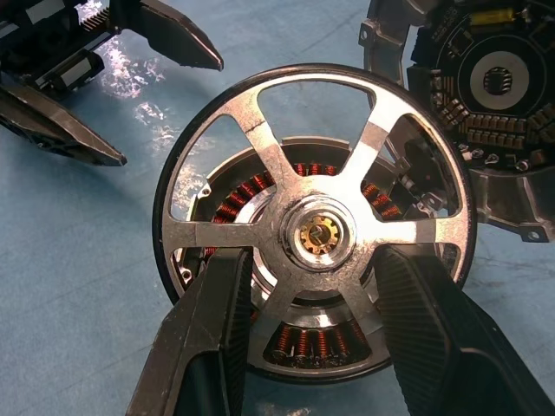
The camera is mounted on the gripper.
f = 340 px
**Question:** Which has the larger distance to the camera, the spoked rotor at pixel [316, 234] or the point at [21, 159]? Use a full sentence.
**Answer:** Ranking the spoked rotor at pixel [316, 234] and the point at [21, 159] by depth, the farther comes out as the point at [21, 159].

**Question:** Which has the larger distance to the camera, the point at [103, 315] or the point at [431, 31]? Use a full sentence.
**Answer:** Ranking the point at [103, 315] and the point at [431, 31] by depth, the farther comes out as the point at [103, 315].

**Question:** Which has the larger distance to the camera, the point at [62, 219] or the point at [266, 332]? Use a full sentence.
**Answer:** Ranking the point at [62, 219] and the point at [266, 332] by depth, the farther comes out as the point at [62, 219].

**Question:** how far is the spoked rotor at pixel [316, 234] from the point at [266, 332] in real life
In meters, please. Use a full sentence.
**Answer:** From the point at [266, 332] to the spoked rotor at pixel [316, 234] it is 0.030 m.

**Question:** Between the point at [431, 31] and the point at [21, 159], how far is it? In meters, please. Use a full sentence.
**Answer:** The actual distance between the point at [21, 159] and the point at [431, 31] is close to 0.203 m.

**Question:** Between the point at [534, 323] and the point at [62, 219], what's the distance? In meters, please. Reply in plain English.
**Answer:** Straight-line distance, the point at [534, 323] to the point at [62, 219]: 0.214 m.

